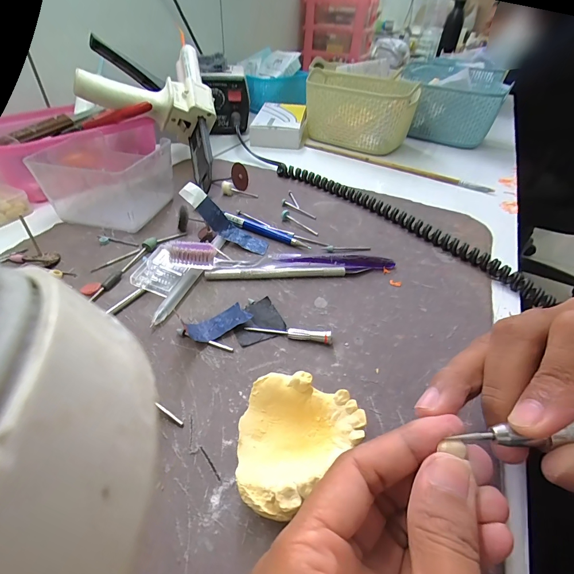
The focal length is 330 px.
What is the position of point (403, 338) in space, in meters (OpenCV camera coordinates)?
(0.081, 0.036, 0.230)

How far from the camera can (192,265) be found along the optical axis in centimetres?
26.2

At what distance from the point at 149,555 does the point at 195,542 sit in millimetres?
18

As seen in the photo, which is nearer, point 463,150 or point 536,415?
point 536,415

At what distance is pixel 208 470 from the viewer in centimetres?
16.0

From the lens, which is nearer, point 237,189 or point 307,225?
point 307,225

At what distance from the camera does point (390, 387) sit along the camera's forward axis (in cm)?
20.0

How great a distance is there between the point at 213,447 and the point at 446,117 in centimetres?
58.4

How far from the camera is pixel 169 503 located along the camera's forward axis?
149 millimetres

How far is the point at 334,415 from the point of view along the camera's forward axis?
168mm

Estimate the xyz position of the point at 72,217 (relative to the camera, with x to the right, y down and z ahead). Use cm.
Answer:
(-20.3, -6.5, 31.1)

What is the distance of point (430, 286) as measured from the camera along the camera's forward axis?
27.3 centimetres

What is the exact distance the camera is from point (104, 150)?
13.95 inches

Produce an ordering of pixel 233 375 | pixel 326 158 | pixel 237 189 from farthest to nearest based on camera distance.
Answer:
pixel 326 158 > pixel 237 189 > pixel 233 375

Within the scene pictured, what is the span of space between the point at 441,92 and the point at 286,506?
594mm

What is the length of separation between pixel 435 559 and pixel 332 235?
0.269m

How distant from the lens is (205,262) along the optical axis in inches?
10.34

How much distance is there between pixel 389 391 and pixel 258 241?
17.7cm

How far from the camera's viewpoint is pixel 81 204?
0.297 metres

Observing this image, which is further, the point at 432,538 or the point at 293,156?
the point at 293,156

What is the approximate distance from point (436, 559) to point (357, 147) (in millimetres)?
511

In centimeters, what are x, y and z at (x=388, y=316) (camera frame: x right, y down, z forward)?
(7.6, 2.2, 24.5)

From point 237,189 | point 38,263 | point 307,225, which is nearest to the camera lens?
point 38,263
